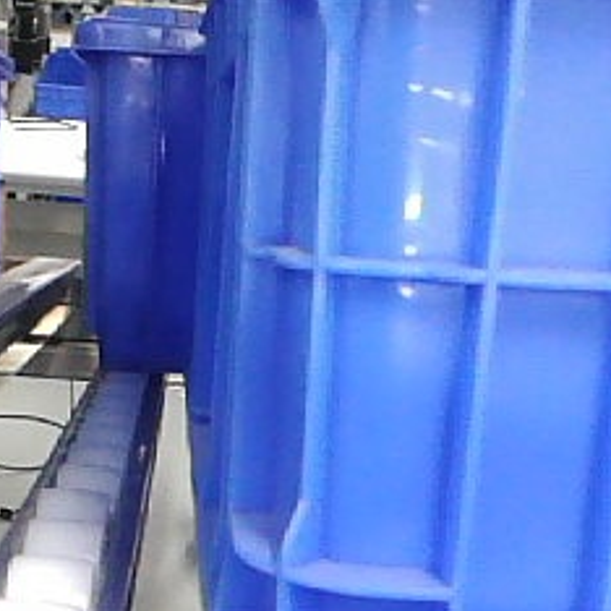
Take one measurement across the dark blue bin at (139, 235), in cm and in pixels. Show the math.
True span ≈ 16.8 cm
Edge pixels: (139, 24), (139, 369)
Span in the image = 369 - 24 = 345 px
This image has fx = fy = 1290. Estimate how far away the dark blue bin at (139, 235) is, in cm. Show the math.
Distance from the camera = focal length × true span / span in the image = 1290 × 16.8 / 345 = 62.8 cm
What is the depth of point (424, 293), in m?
0.232
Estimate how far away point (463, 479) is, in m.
0.236
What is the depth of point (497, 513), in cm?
24.4
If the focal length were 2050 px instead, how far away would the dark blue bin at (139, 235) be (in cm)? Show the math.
Distance from the camera = focal length × true span / span in the image = 2050 × 16.8 / 345 = 99.8 cm
